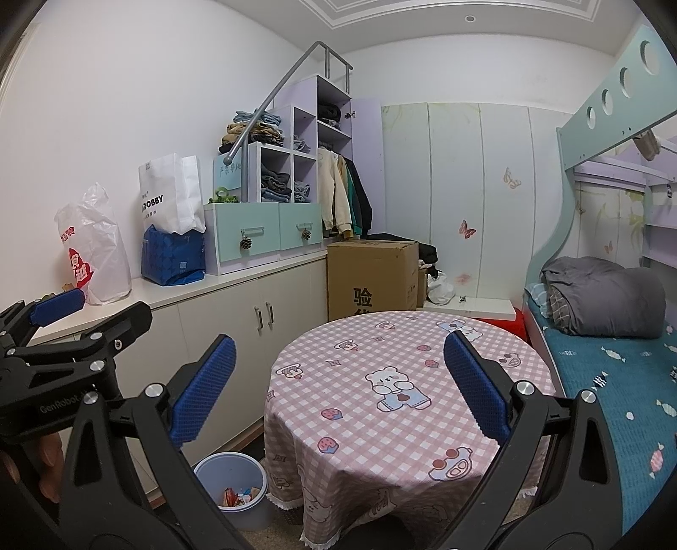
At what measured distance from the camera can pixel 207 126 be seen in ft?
3.88

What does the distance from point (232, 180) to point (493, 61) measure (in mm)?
2098

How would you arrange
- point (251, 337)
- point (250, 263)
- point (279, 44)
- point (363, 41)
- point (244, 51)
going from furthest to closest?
point (363, 41), point (279, 44), point (244, 51), point (250, 263), point (251, 337)

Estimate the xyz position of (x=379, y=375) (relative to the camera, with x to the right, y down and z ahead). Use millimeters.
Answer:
(72, 212, 447)

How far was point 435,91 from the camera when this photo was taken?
63.52 inches

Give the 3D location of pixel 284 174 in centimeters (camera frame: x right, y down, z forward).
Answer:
(-30.0, -45.9, 132.4)

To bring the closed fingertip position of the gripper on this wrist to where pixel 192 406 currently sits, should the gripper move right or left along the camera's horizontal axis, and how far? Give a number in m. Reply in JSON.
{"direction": "left", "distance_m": 0.051}

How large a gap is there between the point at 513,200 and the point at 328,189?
128.5 centimetres

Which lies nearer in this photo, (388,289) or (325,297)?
(388,289)

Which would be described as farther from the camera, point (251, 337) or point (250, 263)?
point (250, 263)

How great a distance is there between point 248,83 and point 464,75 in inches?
62.82

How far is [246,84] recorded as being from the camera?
1.35m

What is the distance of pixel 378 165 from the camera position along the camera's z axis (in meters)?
1.87

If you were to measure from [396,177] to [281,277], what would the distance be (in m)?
1.23

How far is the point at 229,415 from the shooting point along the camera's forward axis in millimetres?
890

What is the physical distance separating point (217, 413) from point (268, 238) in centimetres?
82.6

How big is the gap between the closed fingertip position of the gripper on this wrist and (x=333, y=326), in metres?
0.56

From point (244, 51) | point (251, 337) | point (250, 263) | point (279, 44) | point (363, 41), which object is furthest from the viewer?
point (363, 41)

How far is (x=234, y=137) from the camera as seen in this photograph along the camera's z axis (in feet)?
3.75

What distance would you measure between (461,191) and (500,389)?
1.88 meters

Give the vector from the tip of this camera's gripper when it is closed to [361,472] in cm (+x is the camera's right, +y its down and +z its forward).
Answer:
(2.4, 21.5, 10.4)

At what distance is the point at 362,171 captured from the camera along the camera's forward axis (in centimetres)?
192.4

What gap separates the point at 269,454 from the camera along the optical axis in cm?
38.0

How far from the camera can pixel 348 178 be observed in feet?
5.45

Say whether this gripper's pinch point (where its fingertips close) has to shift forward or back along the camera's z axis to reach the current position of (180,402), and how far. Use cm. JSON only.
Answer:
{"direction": "back", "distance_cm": 6.7}

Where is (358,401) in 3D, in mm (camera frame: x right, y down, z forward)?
(29, 225, 374)

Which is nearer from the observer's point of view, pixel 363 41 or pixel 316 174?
pixel 316 174
